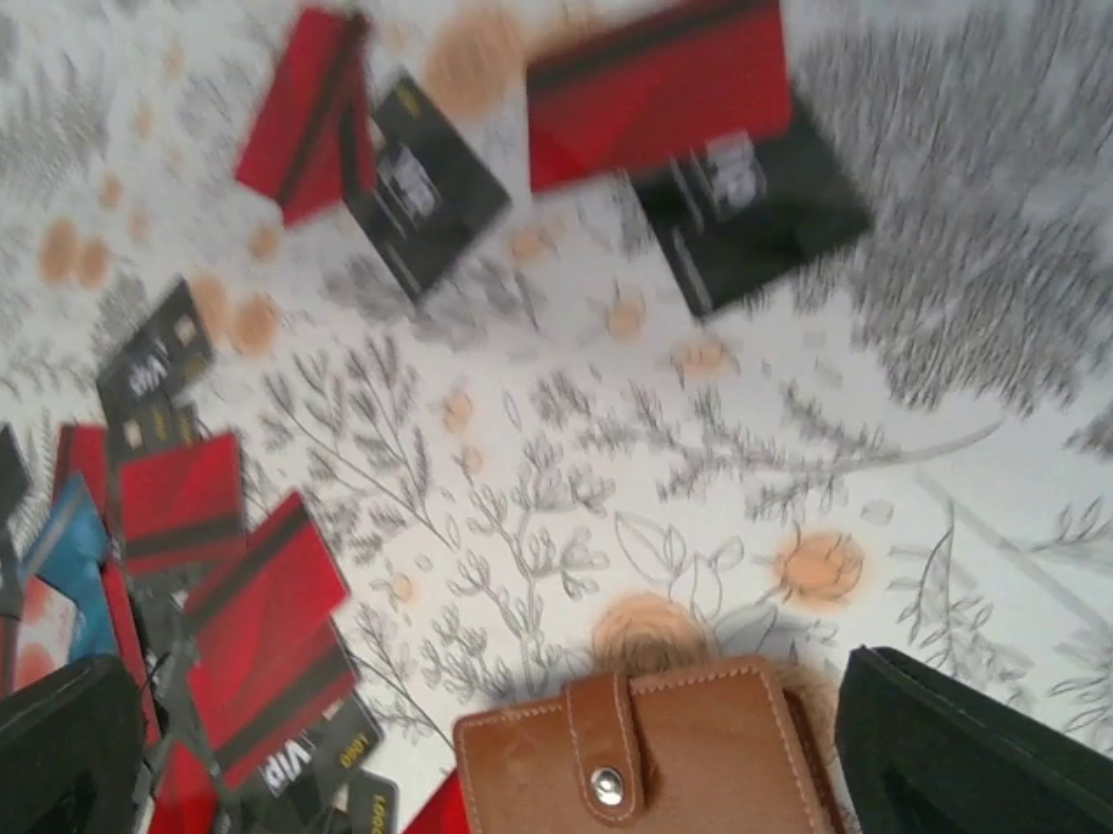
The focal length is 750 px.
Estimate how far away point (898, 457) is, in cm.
19.1
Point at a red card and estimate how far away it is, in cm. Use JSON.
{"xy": [671, 83], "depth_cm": 23.4}
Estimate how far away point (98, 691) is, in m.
0.088
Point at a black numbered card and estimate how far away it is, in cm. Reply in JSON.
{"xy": [438, 200], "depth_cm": 28.0}
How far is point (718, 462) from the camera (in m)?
0.216
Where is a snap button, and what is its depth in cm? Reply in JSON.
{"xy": [604, 778], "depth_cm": 20.6}
